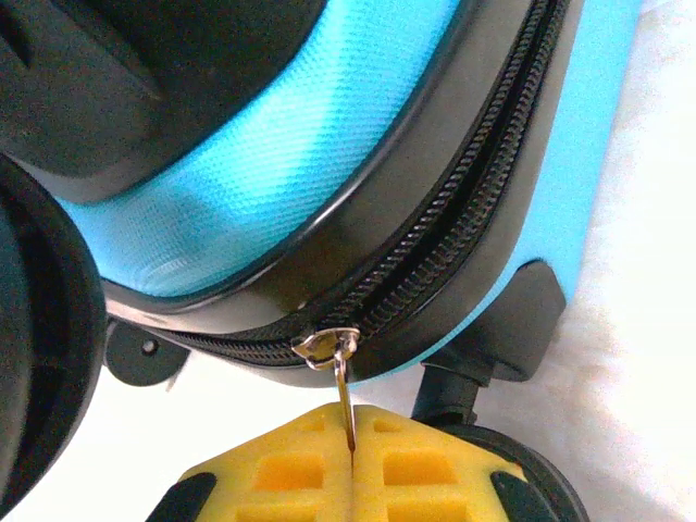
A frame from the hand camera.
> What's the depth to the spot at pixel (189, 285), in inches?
3.1 inches
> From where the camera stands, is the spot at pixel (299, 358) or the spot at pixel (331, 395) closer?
The spot at pixel (299, 358)
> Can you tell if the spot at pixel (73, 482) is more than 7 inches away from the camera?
Yes
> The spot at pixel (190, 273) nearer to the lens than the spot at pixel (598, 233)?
Yes
